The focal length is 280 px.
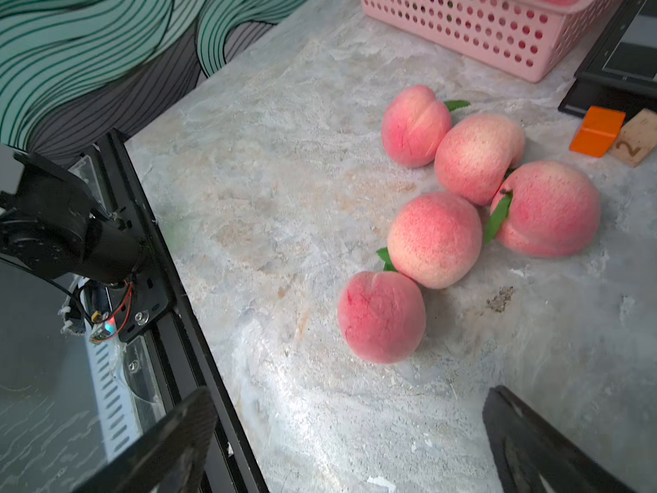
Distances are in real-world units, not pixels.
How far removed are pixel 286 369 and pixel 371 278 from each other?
0.131 meters

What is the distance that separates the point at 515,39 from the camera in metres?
0.295

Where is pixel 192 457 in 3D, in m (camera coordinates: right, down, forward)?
(-0.042, 0.061, 0.089)

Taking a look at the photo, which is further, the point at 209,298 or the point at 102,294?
the point at 102,294

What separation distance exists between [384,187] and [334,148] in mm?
94

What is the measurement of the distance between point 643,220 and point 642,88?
4.52 inches

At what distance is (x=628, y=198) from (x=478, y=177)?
0.488 feet

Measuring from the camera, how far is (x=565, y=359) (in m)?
0.211

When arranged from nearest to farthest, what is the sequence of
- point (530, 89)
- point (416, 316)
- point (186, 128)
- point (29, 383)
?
point (416, 316) < point (530, 89) < point (29, 383) < point (186, 128)

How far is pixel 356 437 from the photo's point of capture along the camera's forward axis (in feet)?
0.779

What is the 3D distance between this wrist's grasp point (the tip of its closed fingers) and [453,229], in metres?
0.150

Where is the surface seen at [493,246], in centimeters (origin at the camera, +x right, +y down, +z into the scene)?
(16.0, 0.0, 25.9)

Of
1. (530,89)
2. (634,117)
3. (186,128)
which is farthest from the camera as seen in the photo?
(186,128)

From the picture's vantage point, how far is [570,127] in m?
0.283

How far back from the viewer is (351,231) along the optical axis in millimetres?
312

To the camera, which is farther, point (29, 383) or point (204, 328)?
point (29, 383)

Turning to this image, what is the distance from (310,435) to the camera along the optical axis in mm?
249

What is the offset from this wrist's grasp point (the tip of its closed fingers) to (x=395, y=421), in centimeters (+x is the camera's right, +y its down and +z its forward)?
(5.1, 8.8, 13.7)

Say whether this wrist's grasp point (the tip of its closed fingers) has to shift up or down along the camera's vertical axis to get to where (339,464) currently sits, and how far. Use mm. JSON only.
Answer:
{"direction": "down", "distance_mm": 121}

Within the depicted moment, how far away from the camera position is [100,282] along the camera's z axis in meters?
0.356

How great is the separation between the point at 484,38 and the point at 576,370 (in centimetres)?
34.8

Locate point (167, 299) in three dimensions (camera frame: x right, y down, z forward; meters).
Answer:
(-0.186, 0.058, 0.335)

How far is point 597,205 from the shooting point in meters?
0.196

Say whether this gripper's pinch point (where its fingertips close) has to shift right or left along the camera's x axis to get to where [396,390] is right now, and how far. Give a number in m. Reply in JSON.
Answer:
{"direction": "right", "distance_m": 0.054}

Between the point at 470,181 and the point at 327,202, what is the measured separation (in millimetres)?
160

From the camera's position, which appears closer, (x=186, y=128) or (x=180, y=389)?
(x=180, y=389)

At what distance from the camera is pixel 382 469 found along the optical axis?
0.735ft
